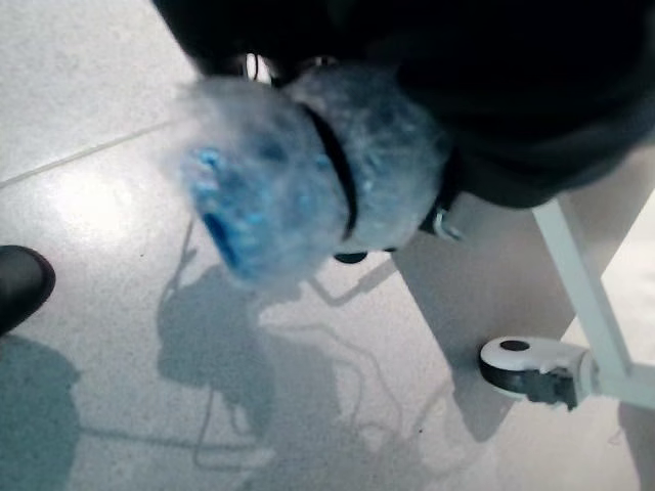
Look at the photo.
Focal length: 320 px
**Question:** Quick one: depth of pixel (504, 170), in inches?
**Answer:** Somewhere near 3.0 inches.

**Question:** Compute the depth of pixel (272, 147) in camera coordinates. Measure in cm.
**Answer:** Roughly 6.7 centimeters from the viewpoint.

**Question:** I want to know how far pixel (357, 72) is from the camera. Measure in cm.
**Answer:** Its depth is about 7.5 centimeters.

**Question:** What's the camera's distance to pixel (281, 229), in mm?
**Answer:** Close to 69 millimeters.

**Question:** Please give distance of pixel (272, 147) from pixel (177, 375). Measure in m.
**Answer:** About 0.365 meters, straight-line.

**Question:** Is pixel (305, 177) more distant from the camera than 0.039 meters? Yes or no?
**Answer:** yes

